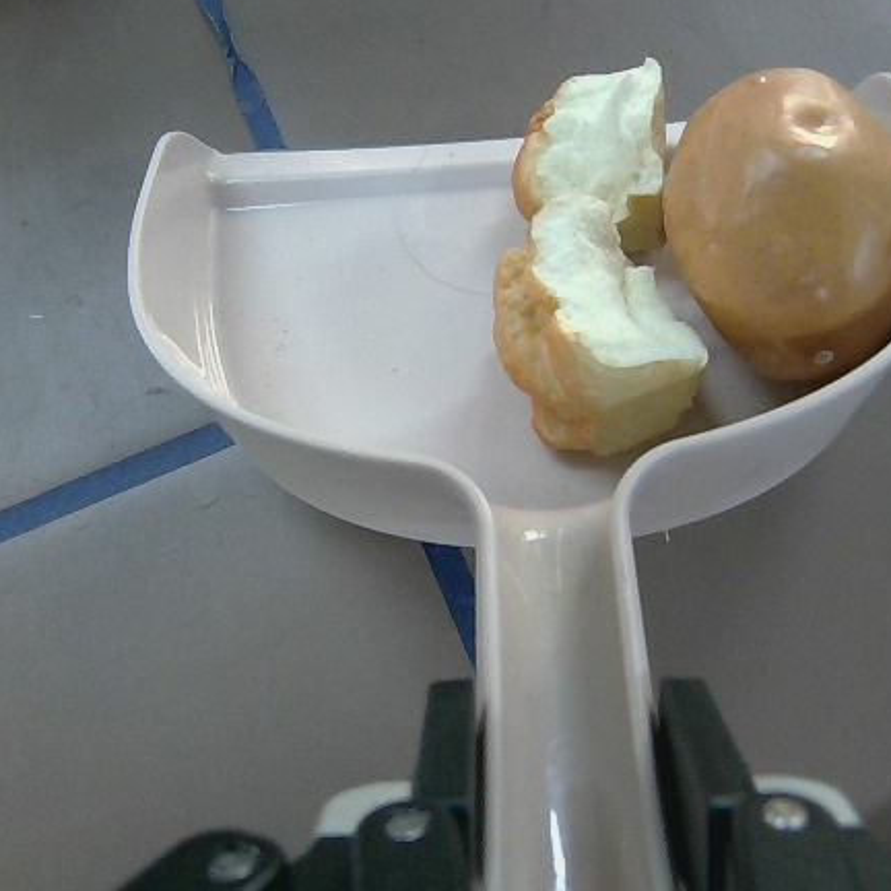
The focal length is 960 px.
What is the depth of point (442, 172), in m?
0.288
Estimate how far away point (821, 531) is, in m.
0.293
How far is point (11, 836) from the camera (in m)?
0.267
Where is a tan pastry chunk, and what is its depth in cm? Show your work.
Pixel: (595, 345)
Endpoints: (514, 380), (654, 283)
Size in pixels = sqrt((654 - 514)^2 + (380 - 283)^2) = 170 px
Physical size ≈ 4.1 cm
Depth = focal length * physical size / size in pixels = 960 * 4.1 / 170 = 23.2 cm
